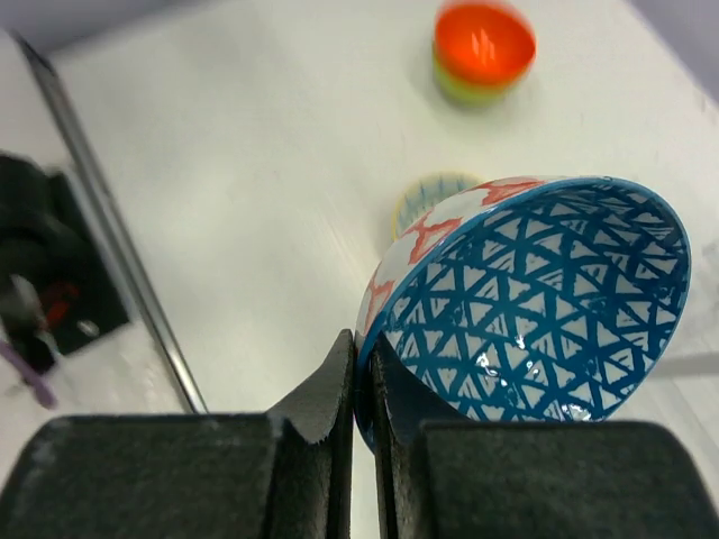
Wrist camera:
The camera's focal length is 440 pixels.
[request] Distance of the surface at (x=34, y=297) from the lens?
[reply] 42.1 centimeters.
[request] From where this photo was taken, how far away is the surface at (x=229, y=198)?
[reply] 47.9 centimeters.
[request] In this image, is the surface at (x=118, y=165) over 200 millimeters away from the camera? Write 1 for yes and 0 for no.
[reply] 1
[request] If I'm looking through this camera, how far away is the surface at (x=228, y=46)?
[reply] 53.0 centimeters.
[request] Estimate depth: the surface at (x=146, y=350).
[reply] 42.9 centimeters.
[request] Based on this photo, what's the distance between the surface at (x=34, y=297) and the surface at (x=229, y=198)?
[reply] 21.0 centimeters.
